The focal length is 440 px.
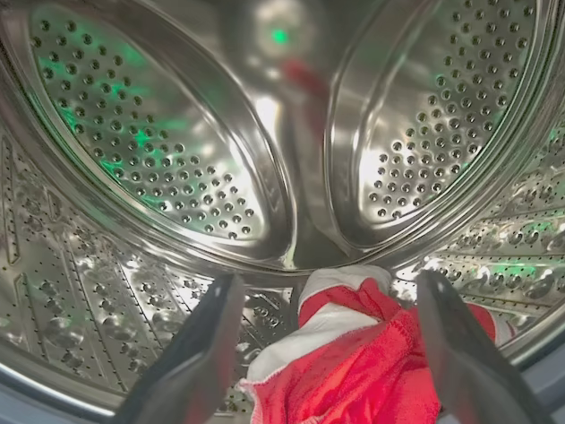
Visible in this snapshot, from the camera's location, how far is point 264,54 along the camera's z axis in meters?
0.396

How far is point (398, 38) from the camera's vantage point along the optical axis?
37.1cm

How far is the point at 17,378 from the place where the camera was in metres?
0.207

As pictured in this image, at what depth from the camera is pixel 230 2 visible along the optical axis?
14.95 inches

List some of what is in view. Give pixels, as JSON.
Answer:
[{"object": "red garment", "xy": [347, 420]}, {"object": "drum", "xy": [149, 133]}]

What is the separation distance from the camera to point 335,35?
0.379 meters

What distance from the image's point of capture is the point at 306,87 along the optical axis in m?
0.400
